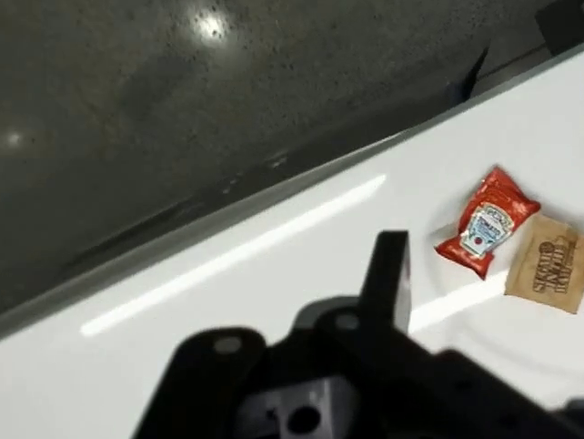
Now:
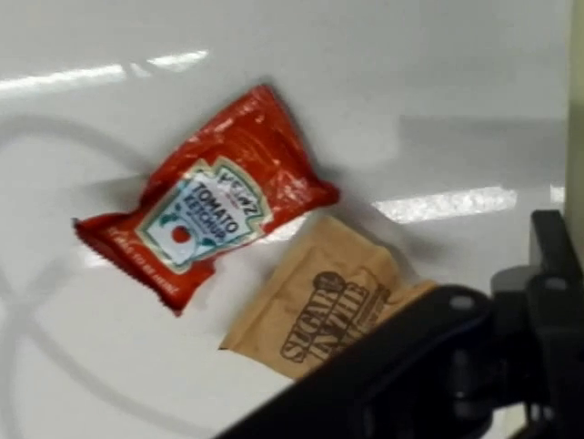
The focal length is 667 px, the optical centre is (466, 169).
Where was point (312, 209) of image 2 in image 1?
[530, 215]
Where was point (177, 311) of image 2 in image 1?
[483, 278]
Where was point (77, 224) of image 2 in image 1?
[436, 248]
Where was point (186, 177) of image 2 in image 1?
[473, 215]
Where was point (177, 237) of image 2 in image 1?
[477, 242]
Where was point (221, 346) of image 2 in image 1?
[504, 293]
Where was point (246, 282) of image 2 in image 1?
[509, 257]
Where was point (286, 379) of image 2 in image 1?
[540, 305]
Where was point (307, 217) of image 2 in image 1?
[529, 219]
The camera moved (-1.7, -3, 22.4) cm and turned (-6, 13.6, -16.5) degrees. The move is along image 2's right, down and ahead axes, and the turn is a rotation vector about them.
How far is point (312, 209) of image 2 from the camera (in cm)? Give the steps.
In image 1: (530, 215)
Lens distortion: small
Without the rotation = (530, 215) rotated by (6, -13.6, 16.5) degrees = (367, 139)
Parallax in y = 139 − 209 = -70 px
Pixels from centre = 139 − 169 = -30 px
Depth = (focal length × move down − pixels from centre × move ahead) / parallax = (667 × (-3) − (-30) × 22.4) / (-70) = (-2001 − (-672)) / (-70) = -1329 / (-70) = 19.0 cm
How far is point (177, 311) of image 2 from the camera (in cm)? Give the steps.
In image 1: (483, 278)
Lens distortion: small
Without the rotation = (483, 278) rotated by (6, -13.6, 16.5) degrees = (303, 187)
Parallax in x = 303 − 177 = 126 px
Pixels from centre = 303 − 466 = -163 px
Depth = (focal length × move right − pixels from centre × move ahead) / parallax = (667 × (-1.7) − (-163) × 22.4) / 126 = (-1133.9 − (-3651.2)) / 126 = 2517.3 / 126 = 20.0 cm
